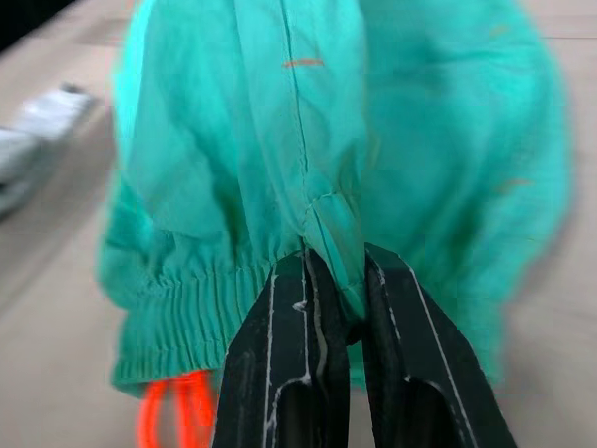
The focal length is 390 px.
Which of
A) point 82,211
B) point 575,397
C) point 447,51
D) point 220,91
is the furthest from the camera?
point 82,211

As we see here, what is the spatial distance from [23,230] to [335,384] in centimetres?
27.1

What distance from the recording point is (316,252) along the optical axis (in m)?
0.080

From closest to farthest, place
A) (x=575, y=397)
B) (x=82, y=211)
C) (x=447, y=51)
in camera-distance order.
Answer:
1. (x=575, y=397)
2. (x=447, y=51)
3. (x=82, y=211)

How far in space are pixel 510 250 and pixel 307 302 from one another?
92 mm

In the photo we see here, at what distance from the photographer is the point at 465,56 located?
194 millimetres

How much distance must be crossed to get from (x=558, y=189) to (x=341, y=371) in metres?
0.122

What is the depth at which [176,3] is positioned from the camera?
0.505 feet

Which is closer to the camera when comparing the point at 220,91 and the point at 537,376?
the point at 537,376

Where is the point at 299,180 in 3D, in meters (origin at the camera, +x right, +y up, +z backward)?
(0.000, 0.010, -0.092)

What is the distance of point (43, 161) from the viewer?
0.963 feet

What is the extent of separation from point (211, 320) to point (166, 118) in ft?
0.260

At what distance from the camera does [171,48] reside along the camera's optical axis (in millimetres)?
154

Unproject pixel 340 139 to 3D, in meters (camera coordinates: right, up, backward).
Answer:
(0.010, 0.021, -0.097)

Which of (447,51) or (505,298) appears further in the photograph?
(447,51)

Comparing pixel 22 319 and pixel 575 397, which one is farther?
pixel 22 319

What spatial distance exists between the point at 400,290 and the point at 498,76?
158 millimetres

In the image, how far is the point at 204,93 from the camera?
14.8cm

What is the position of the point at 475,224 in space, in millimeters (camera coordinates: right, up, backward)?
(62, 0, -137)

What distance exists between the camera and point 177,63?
0.501 ft

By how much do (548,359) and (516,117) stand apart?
0.327 feet

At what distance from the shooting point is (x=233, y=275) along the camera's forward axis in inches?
4.94

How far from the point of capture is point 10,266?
238mm
